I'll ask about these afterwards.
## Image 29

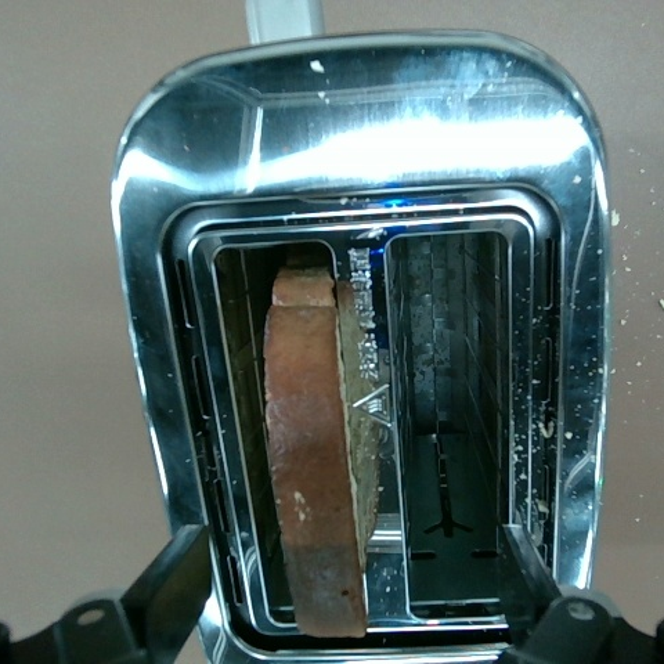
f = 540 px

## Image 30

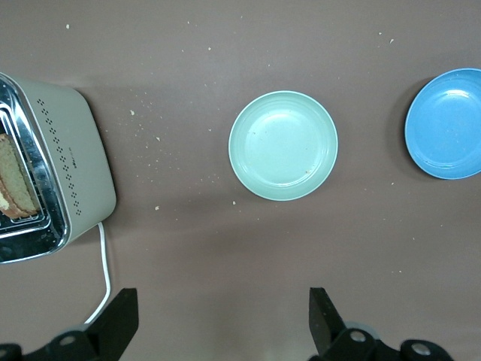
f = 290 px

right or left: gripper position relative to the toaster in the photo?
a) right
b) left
a)
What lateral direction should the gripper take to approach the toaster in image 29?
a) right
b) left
a)
